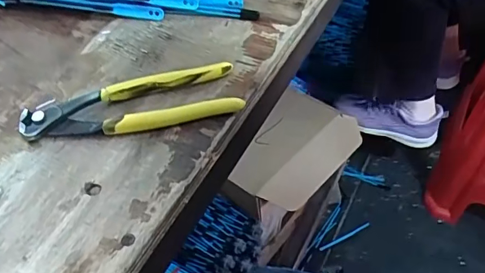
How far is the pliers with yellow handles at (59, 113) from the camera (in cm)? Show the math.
Edge pixels: (26, 141), (241, 98)
Real size ~ 16.9 cm
Apparent size = sqrt((241 - 26)**2 + (141 - 98)**2) = 219 px
Focal length ~ 450 px
Distance from the camera = focal length * real size / apparent size = 450 * 16.9 / 219 = 34.7 cm
